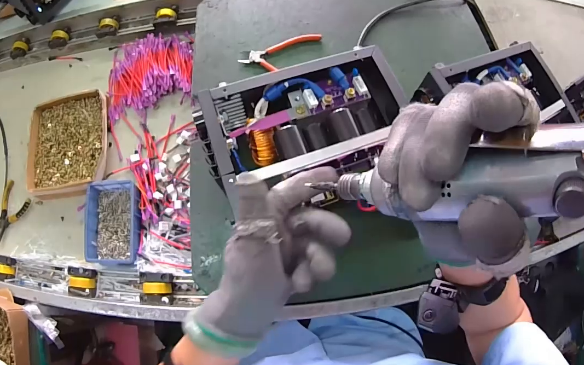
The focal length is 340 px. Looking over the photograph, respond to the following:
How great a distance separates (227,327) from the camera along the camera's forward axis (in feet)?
0.826

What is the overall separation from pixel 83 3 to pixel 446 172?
84.2 cm

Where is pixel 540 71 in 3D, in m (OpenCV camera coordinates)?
(0.399, -0.154, 0.401)

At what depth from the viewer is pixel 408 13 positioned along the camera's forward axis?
587 millimetres

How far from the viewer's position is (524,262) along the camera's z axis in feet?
0.446

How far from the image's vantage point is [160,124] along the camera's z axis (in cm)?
61.0

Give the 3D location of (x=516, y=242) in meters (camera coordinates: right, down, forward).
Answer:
(0.102, 0.031, 0.127)

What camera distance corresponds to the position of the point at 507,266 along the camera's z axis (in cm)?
13.8

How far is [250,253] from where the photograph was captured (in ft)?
0.804

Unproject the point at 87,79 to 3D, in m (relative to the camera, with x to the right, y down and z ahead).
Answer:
(-0.482, -0.226, 0.654)

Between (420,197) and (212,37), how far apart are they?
0.533 meters

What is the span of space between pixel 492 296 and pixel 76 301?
1.855 feet

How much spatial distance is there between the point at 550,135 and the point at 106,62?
2.855 feet

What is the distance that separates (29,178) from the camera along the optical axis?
53.5 cm

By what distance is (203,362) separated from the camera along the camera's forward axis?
26.8 centimetres

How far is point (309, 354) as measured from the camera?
411 millimetres

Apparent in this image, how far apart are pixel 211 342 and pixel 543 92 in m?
0.557
